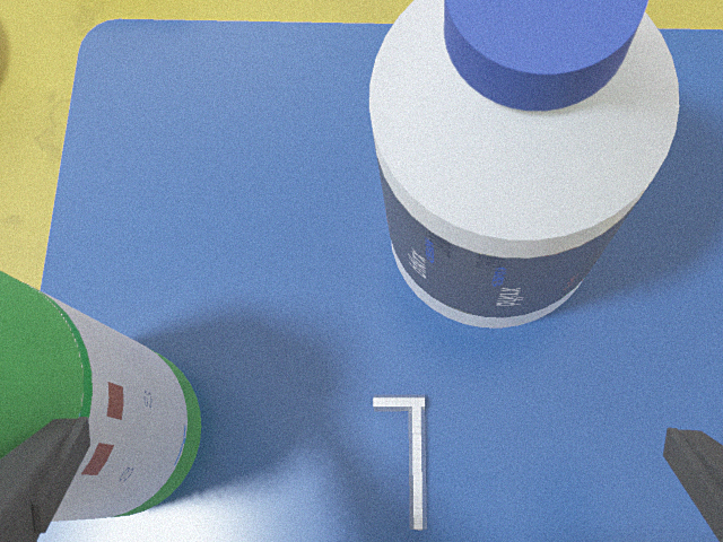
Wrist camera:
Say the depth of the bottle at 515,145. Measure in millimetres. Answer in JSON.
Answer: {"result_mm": 150}
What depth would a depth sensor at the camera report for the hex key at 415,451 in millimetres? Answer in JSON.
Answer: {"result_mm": 237}
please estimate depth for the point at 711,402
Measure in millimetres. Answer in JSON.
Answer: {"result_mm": 238}
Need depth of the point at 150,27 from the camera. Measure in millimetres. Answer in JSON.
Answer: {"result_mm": 279}
